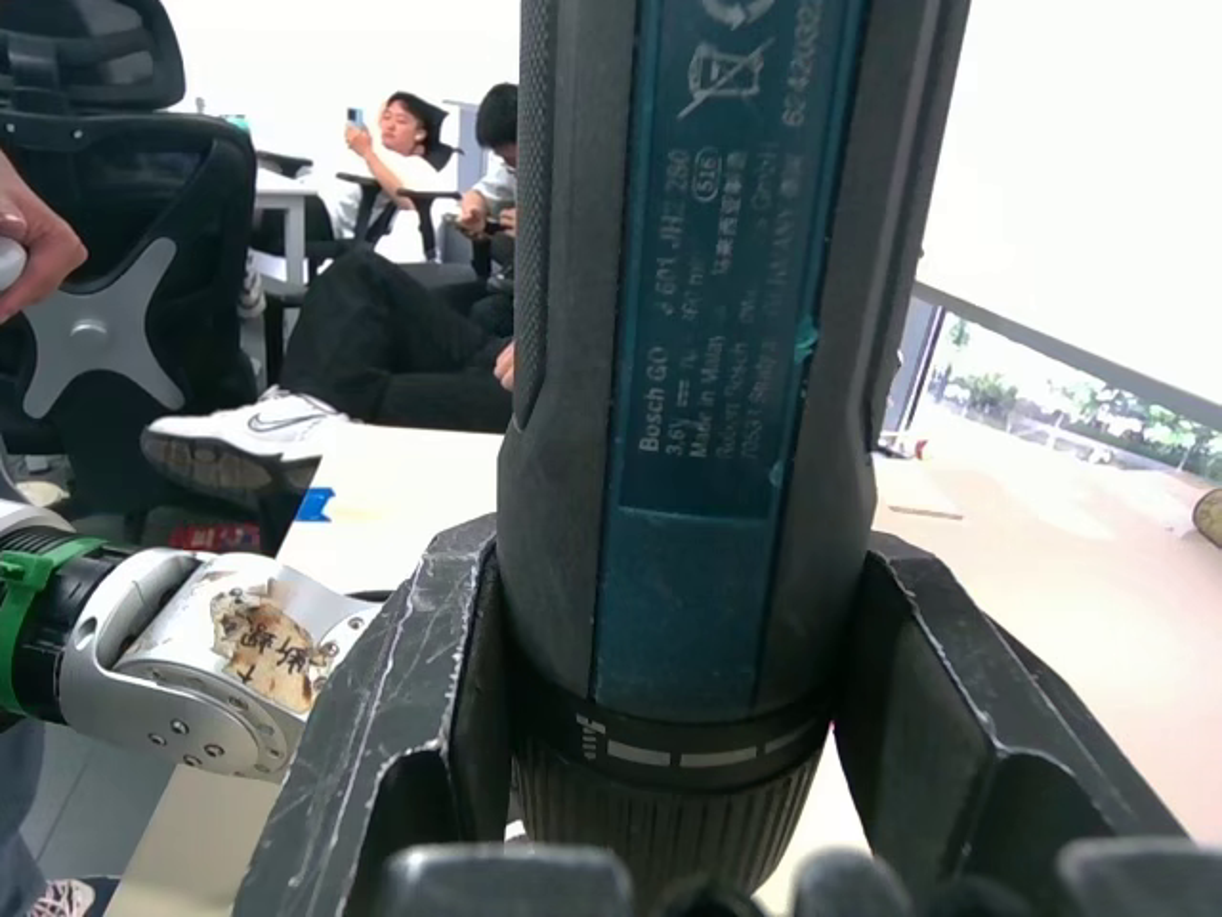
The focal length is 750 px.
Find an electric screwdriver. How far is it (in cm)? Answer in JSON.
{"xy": [728, 161], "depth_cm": 5.6}
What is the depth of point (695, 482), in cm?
6.2
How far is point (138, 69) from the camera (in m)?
0.998
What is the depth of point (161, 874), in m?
0.253
